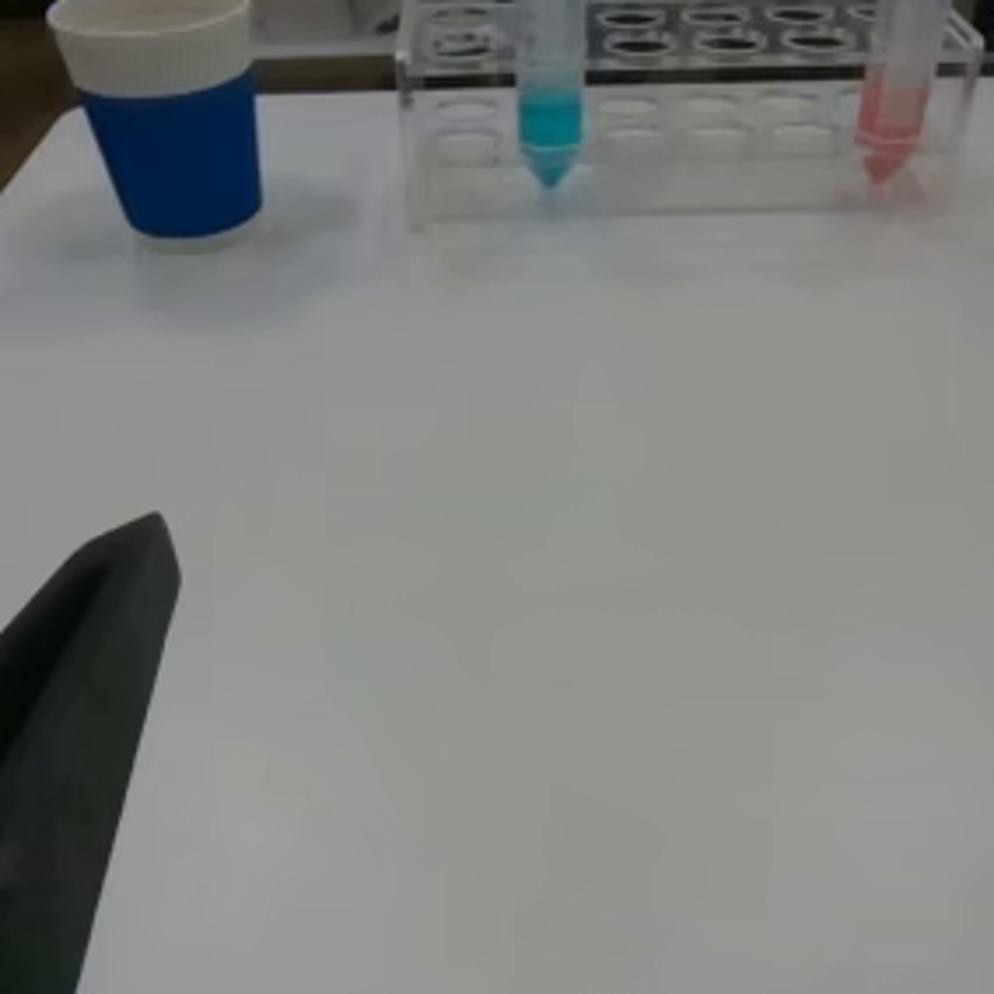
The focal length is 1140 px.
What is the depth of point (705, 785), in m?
0.28
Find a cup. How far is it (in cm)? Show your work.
Pixel: (148, 131)
Opposite edges: (90, 116), (255, 106)
Apparent size = √((255 − 90)² + (116 − 106)²) = 165 px
Actual size ≈ 6.4 cm
Distance from the camera = focal length × actual size / apparent size = 1140 × 6.4 / 165 = 44.2 cm
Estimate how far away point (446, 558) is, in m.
0.34
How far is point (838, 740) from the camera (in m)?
0.29
